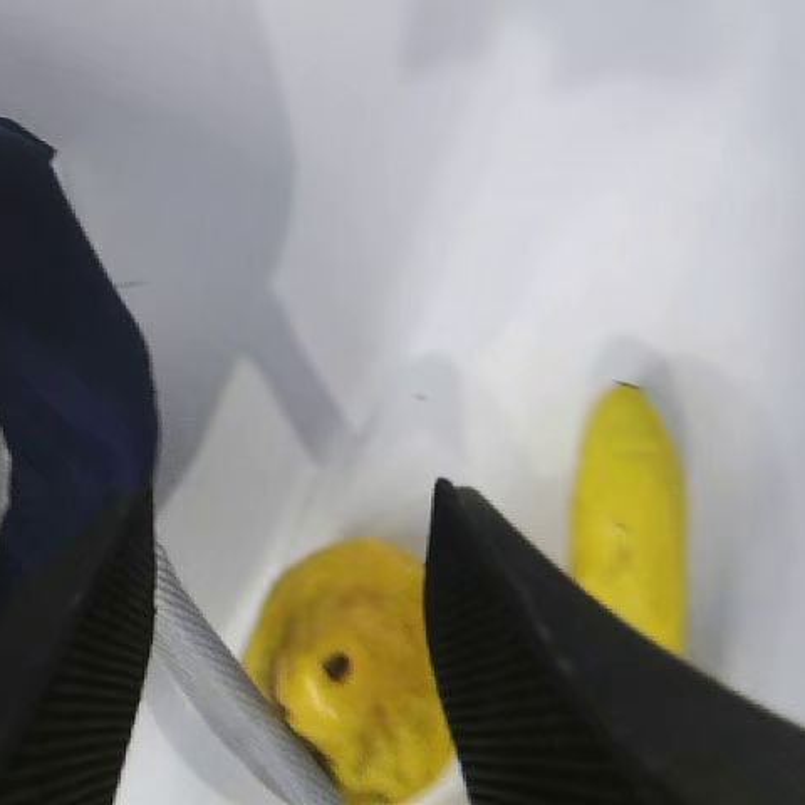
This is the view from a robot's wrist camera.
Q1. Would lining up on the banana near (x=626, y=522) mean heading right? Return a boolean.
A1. True

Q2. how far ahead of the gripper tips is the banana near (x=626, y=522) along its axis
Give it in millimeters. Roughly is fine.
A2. 82mm.

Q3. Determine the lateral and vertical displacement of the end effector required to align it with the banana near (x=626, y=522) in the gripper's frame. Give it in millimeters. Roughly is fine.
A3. Right: 92mm, then down: 54mm.

